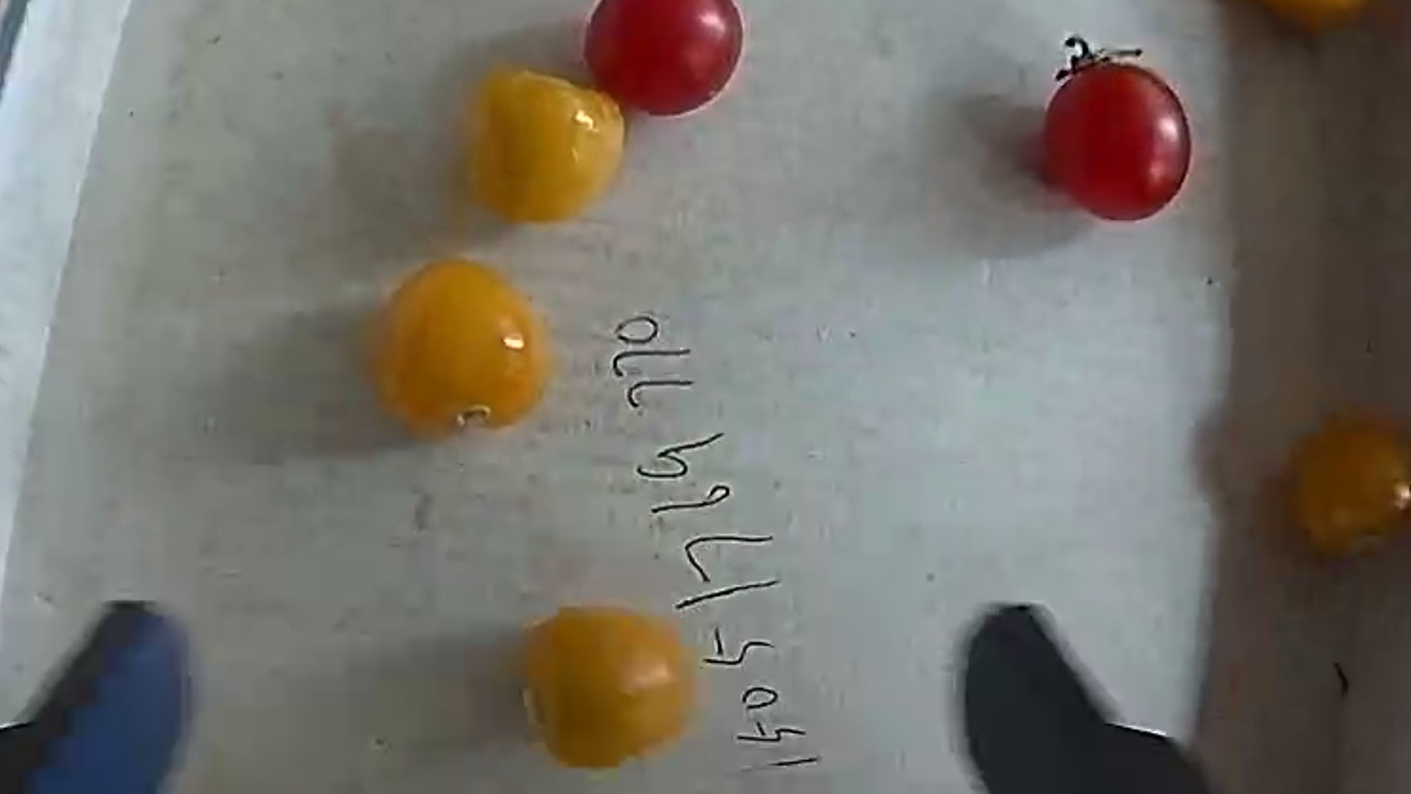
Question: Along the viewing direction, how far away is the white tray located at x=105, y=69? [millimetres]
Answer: 161 mm.

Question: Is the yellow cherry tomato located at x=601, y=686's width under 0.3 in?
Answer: No.

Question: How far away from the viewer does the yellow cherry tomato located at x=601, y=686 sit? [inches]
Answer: 5.1 in.

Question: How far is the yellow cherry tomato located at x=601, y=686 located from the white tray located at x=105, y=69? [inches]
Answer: 4.4 in.

